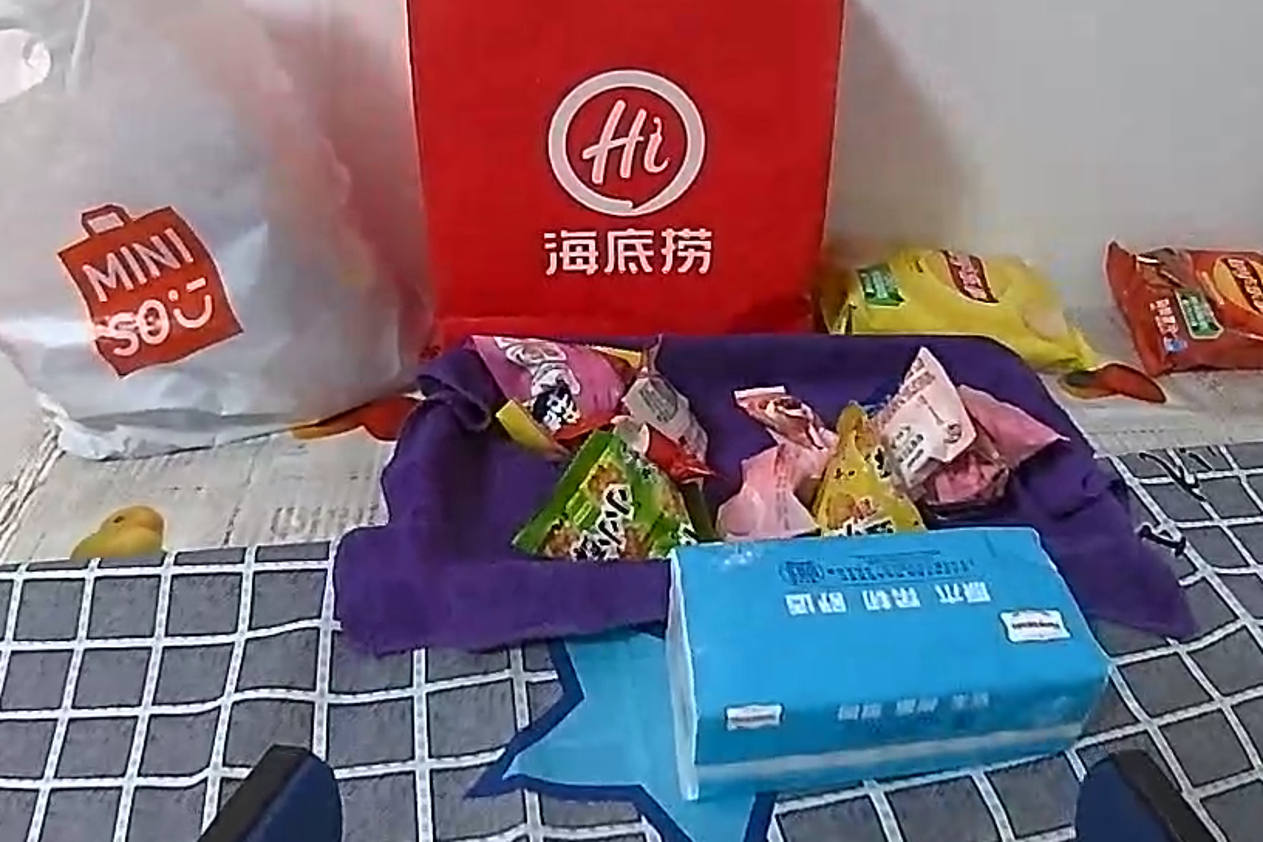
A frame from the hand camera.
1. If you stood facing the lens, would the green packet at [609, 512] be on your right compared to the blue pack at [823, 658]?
yes
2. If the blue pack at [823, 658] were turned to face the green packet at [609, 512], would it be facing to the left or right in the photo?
left
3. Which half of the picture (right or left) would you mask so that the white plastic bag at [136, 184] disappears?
left
